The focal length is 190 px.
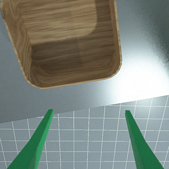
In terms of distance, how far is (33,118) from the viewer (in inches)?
14.09

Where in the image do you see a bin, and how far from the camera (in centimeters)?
(63, 40), 29.0 centimeters

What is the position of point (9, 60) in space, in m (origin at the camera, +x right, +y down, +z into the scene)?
(-0.118, -0.038, 0.309)

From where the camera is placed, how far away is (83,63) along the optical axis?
0.305m

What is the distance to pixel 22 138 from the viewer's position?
14.91 inches

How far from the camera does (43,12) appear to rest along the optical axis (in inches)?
10.76

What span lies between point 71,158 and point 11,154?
0.122 metres

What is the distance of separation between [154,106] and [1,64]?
0.273 m

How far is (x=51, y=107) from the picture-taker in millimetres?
347

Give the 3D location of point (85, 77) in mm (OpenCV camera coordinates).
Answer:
(2, -10, 265)

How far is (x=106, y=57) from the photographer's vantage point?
300 mm

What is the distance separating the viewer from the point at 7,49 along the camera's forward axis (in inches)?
11.86

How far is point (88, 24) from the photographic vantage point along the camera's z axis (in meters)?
0.279
